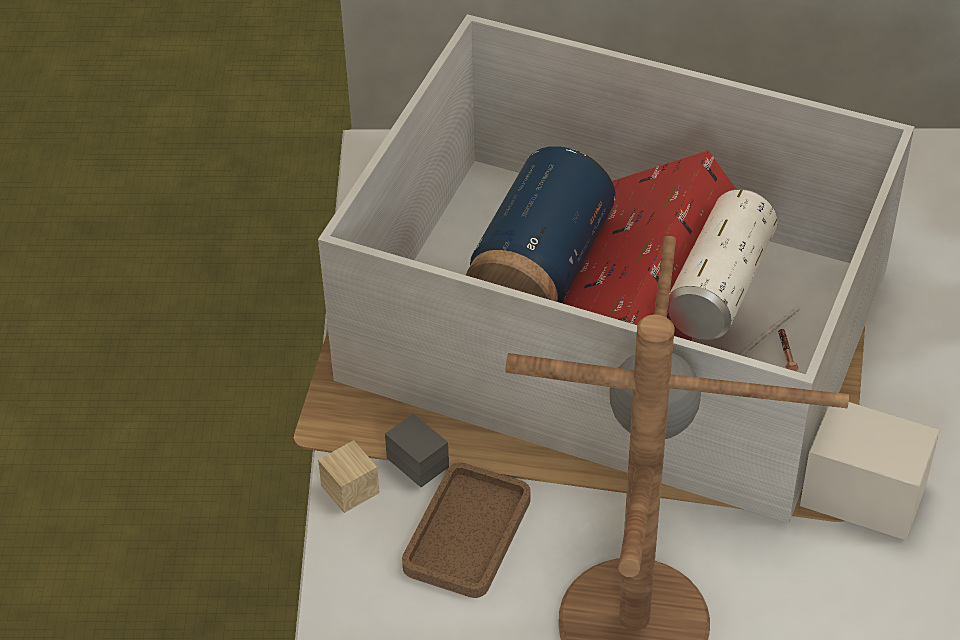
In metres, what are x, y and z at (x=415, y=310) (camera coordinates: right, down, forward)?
(-0.051, -0.008, 1.539)

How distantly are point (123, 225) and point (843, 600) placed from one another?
1856mm

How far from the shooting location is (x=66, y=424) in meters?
2.828

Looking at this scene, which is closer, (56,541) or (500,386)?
(500,386)

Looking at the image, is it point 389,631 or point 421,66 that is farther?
point 421,66

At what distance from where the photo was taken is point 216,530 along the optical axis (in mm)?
2695

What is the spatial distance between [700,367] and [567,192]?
0.199 metres

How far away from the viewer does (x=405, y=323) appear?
1556mm

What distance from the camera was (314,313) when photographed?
9.739 ft

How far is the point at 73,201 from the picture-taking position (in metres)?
3.144

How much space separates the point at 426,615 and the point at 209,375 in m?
1.449

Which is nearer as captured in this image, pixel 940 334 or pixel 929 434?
pixel 929 434

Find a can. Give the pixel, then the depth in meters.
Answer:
(722, 264), 1.501 meters

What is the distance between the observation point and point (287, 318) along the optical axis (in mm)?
2962

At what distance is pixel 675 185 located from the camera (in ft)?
5.243

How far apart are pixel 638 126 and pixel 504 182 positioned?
15.5cm

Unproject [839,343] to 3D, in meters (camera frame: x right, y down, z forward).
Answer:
(0.281, 0.018, 1.520)

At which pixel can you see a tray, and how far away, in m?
(466, 530), 1.542 m

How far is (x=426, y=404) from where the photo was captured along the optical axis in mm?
1622
